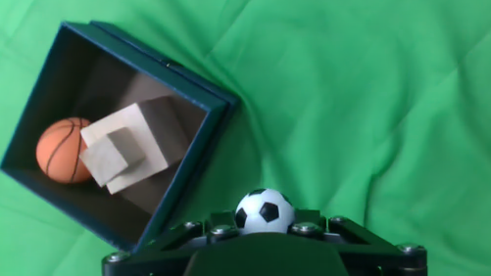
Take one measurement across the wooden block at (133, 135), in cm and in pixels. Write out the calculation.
Physical size ~ 6.0 cm
Edge pixels: (122, 110), (152, 174)
Apparent size = sqrt((152 - 122)**2 + (174 - 110)**2) = 71 px
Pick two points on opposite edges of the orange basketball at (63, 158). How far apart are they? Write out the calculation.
Physical size ~ 5.6 cm
Edge pixels: (62, 120), (64, 182)
Apparent size = sqrt((64 - 62)**2 + (182 - 120)**2) = 62 px
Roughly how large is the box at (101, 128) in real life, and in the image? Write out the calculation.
Physical size ~ 15.9 cm
Edge pixels: (33, 89), (194, 182)
Apparent size = sqrt((194 - 33)**2 + (182 - 89)**2) = 186 px
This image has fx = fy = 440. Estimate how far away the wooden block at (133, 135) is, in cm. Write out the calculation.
Distance from the camera = focal length * physical size / apparent size = 440 * 6.0 / 71 = 37.2 cm
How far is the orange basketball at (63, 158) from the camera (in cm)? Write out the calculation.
Distance from the camera = focal length * physical size / apparent size = 440 * 5.6 / 62 = 39.7 cm
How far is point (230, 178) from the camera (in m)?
0.430
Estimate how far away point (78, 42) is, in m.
0.395
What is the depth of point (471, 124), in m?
0.389
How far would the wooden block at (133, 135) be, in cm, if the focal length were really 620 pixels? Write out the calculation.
Distance from the camera = focal length * physical size / apparent size = 620 * 6.0 / 71 = 52.4 cm
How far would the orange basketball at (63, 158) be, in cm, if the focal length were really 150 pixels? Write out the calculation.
Distance from the camera = focal length * physical size / apparent size = 150 * 5.6 / 62 = 13.5 cm
